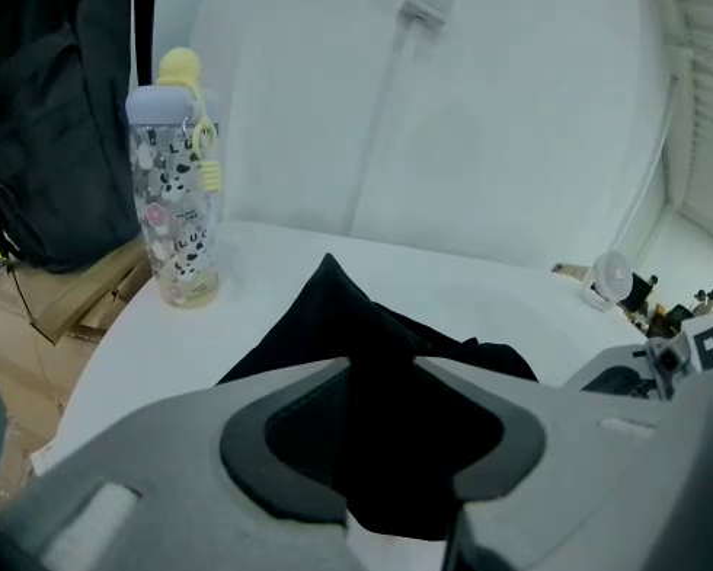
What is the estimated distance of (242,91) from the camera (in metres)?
0.266

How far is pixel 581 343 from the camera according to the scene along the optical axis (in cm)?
31.9

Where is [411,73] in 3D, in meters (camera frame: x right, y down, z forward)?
(0.091, -0.398, 0.293)

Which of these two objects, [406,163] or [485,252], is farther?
[485,252]

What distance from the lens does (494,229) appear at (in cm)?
56.8

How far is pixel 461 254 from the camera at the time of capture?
23.63 inches

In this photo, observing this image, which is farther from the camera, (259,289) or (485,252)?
(485,252)

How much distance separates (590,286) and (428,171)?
602mm

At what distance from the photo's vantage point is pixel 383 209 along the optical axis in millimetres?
469

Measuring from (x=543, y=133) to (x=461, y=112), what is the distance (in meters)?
0.311

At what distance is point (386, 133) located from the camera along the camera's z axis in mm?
366

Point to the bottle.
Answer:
[173,195]

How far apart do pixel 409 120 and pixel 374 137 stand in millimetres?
82

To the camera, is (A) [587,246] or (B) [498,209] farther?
(A) [587,246]

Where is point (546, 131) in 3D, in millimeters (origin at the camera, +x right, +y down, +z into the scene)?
(537, -430, 392)

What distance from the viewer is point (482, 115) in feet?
1.169

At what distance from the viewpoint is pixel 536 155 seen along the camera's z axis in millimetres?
435

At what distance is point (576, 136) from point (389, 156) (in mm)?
701
